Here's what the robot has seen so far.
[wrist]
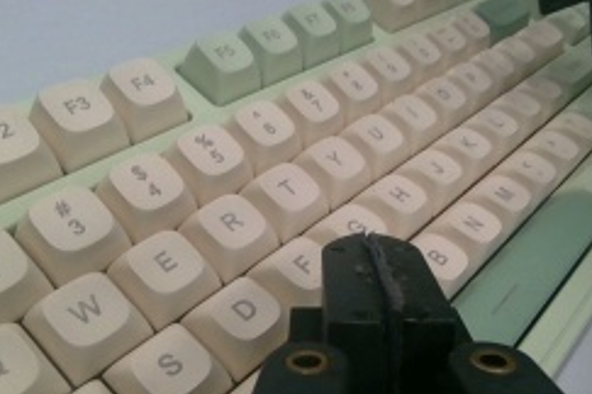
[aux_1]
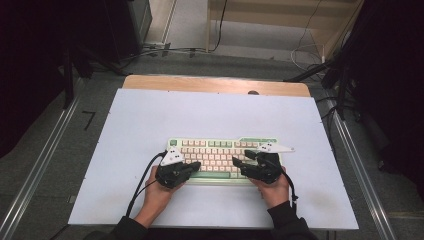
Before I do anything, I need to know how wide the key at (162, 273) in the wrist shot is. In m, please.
0.017
